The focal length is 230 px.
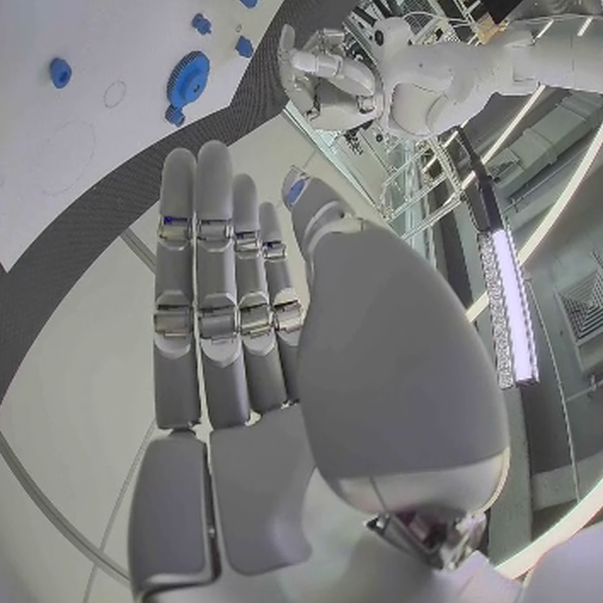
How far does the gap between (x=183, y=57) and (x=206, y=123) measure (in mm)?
182

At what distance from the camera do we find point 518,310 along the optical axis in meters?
0.434

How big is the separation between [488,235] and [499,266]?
88 millimetres

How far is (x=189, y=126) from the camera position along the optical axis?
311mm

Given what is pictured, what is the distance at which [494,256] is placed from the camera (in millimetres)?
508

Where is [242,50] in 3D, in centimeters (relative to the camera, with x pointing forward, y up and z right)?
(24.0, 27.8, -9.3)

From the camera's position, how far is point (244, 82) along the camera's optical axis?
351mm

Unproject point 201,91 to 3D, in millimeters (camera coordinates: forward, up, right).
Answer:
(233, 211, -137)

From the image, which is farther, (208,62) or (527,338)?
(527,338)

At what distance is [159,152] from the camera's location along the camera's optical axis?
0.284m

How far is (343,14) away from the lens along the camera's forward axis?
401mm

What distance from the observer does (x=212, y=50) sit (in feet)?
0.688

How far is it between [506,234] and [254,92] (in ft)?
2.435

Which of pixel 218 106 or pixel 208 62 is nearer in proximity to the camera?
pixel 208 62

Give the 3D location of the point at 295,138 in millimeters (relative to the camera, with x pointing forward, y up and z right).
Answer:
(1280, 803, -52)

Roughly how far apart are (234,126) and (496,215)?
76.7 centimetres

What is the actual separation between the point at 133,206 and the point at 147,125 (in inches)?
5.65

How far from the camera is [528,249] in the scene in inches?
46.59

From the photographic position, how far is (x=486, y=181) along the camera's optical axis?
0.540 meters

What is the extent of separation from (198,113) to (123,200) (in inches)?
6.32
